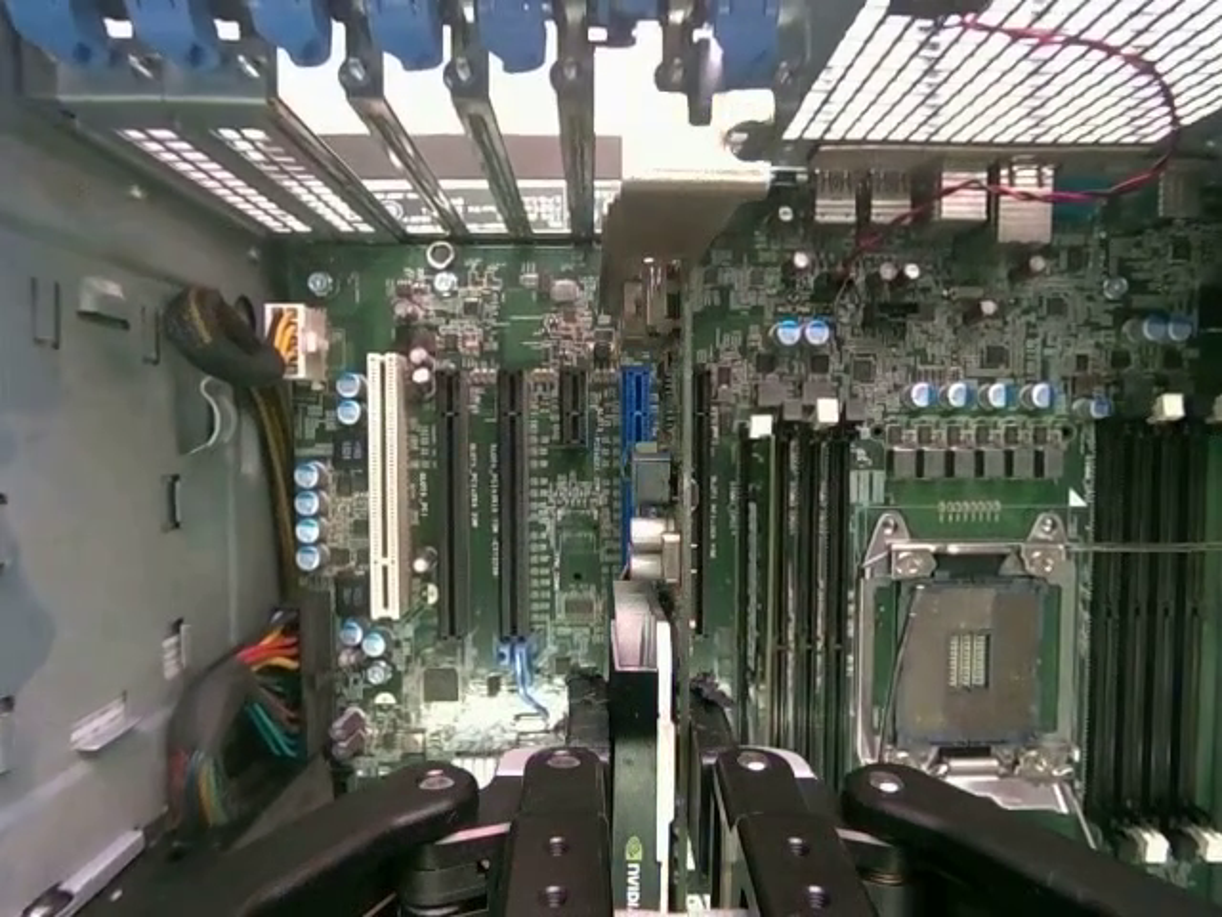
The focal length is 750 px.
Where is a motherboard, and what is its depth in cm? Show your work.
Pixel: (930, 425)
Opposite edges: (298, 499), (1203, 553)
Size in pixels = √((1203 − 298)² + (553 − 499)²) = 907 px
Actual size ≈ 30.9 cm
Distance = focal length × actual size ÷ size in pixels = 750 × 30.9 ÷ 907 = 25.6 cm
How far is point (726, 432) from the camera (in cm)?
25.6
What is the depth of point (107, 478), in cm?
17.0
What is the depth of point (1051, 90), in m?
0.182
